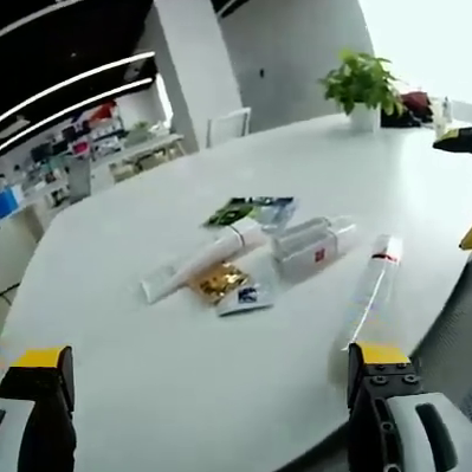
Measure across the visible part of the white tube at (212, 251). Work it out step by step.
Actual size ≈ 19.1 cm
Edge pixels: (143, 289), (260, 226)
Size in the image = √((260 - 143)² + (289 - 226)²) = 133 px
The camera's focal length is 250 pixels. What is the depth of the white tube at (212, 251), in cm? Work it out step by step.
Distance = focal length × actual size / size in the image = 250 × 19.1 / 133 = 35.9 cm
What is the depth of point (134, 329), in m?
0.287
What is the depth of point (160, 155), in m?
3.859
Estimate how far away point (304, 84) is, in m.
2.147
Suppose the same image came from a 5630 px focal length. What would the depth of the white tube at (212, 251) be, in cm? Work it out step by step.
Distance = focal length × actual size / size in the image = 5630 × 19.1 / 133 = 808.5 cm
